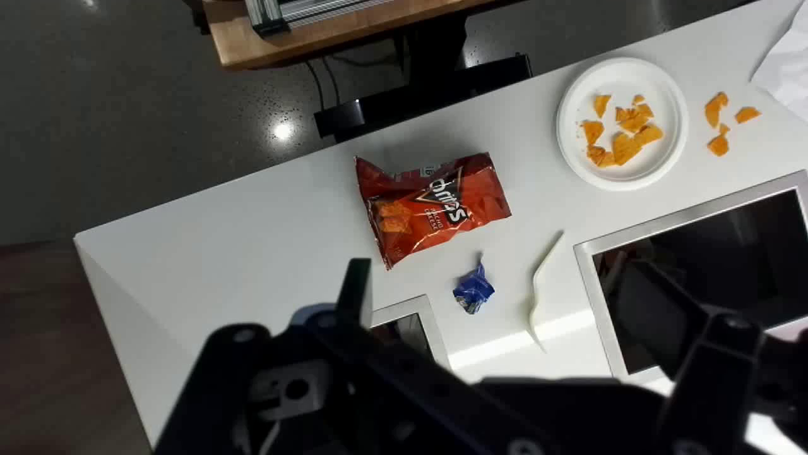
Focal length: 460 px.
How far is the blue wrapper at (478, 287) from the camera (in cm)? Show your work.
Physical size: about 4.1 cm
Endpoints: (464, 274), (490, 297)
Size in pixels = sqrt((490 - 464)^2 + (297 - 274)^2) = 35 px
Distance = focal length * physical size / size in pixels = 460 * 4.1 / 35 = 53.9 cm
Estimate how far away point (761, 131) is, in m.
0.539
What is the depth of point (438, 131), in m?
0.545
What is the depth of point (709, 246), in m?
0.550
